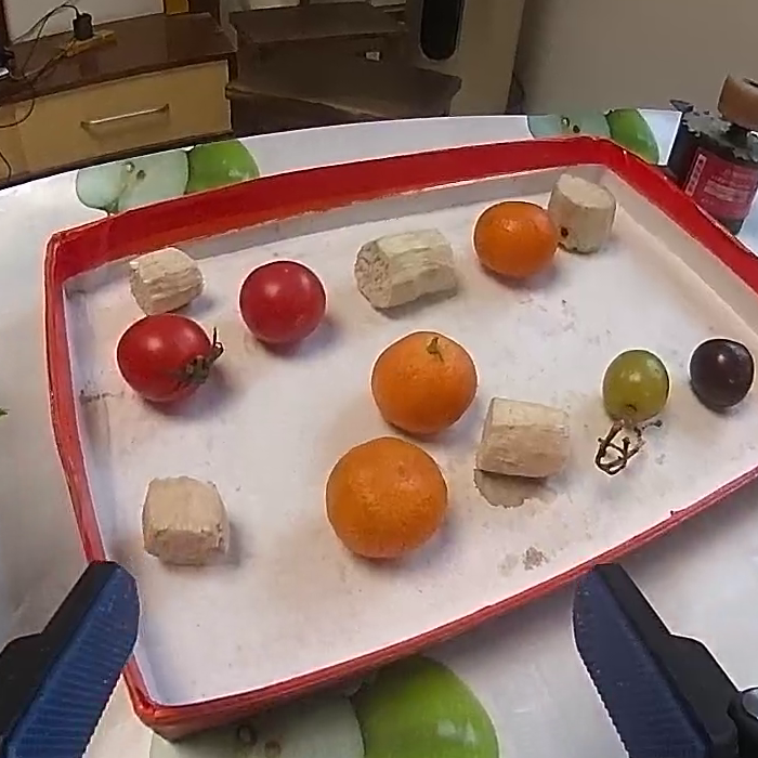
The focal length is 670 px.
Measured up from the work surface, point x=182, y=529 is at 0.021 m.
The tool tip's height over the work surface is 0.062 m.
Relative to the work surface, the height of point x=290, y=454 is 0.000 m.
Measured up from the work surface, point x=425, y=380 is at 0.025 m.
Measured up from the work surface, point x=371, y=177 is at 0.019 m.
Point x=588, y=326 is 0.000 m above the work surface.
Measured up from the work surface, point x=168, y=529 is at 0.021 m.
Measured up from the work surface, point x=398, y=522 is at 0.024 m.
